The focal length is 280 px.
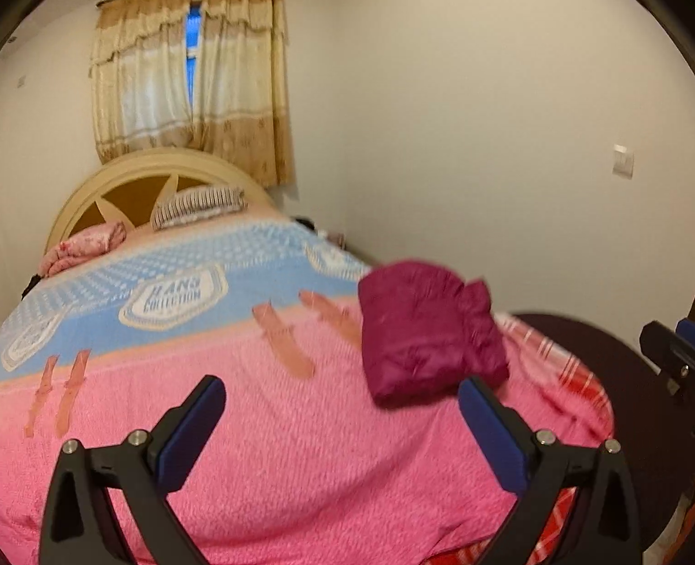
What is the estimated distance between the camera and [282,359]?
43.8 centimetres

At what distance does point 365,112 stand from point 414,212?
2.653ft

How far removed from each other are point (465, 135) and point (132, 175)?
6.526 ft

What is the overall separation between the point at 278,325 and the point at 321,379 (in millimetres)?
184

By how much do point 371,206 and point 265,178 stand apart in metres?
0.786

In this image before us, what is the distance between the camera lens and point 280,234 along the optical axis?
1088 mm

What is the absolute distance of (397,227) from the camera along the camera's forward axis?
177.9 centimetres

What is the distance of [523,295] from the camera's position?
1.094m

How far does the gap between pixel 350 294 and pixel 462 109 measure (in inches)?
43.59

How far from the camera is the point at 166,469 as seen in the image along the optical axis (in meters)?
0.053

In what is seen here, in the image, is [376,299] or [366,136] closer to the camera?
[376,299]

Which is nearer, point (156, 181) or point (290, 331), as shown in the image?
point (290, 331)

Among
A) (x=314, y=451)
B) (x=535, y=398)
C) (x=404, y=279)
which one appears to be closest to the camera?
(x=314, y=451)

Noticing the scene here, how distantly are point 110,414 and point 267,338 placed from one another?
32.9cm

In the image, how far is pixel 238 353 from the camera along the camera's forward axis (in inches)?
17.95

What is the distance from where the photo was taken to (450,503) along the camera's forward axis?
0.222 metres

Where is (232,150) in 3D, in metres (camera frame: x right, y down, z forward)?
(-0.792, -0.933, 1.689)

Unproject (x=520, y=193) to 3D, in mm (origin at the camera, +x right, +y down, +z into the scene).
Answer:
(733, -385, 981)

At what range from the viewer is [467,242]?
1328 mm

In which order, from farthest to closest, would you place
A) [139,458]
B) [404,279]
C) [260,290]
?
[260,290]
[404,279]
[139,458]

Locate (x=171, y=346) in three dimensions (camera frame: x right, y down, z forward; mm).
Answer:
(-353, 125, 471)

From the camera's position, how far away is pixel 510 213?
41.70 inches

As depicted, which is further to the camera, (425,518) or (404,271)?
(404,271)
